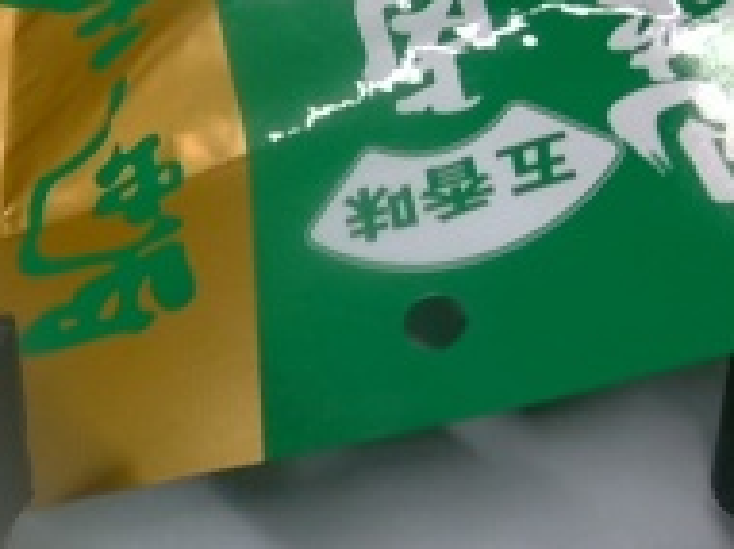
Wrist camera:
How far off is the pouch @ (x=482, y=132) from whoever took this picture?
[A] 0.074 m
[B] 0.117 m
B
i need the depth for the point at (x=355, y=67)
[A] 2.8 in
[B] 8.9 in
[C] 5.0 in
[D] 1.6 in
C
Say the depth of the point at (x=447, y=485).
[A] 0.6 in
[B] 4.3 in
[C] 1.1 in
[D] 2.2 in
B
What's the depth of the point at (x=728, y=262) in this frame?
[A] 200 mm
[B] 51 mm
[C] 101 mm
C
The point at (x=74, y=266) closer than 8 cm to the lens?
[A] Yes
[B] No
B
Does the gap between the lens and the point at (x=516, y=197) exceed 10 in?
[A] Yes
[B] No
B
